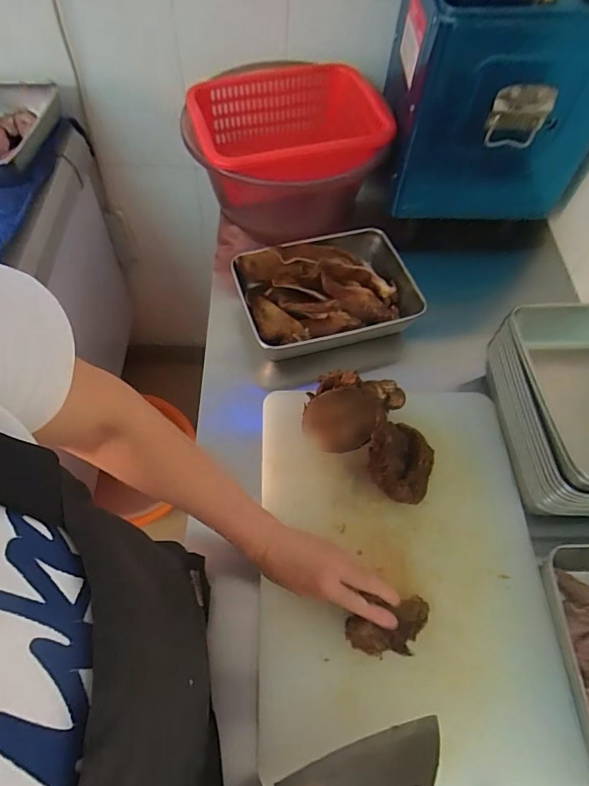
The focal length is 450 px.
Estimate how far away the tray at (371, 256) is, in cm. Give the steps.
Endpoints: (244, 313), (411, 274)
Real span ≈ 26.3 cm
Span in the image = √((411 - 244)² + (313 - 274)²) = 171 px
Distance from the camera = focal length · real span / span in the image = 450 · 26.3 / 171 = 69.2 cm
